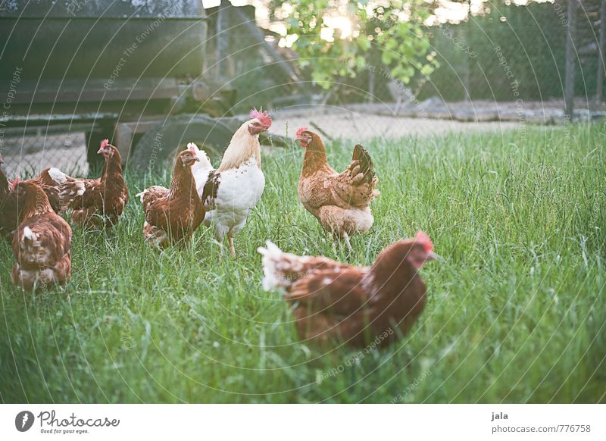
**Question:** quick check: the point at (288, 189) or the point at (479, 305) closer to cam?
**Answer:** The point at (479, 305).

**Question:** Find the depth of the white rooster.
**Answer:** 9.5 feet.

**Question:** Depth to the point at (177, 231), please.
**Answer:** 9.4 feet.

**Question:** What's the depth of the point at (11, 48) in this frame?
**Answer:** 10.6 feet.

**Question:** What distance is there between the point at (479, 305) and the white rooster located at (232, 179)?
**Answer:** 3.1 feet.

**Question:** How far from the point at (11, 48) is the point at (177, 231)?
**Answer:** 3.5 feet.

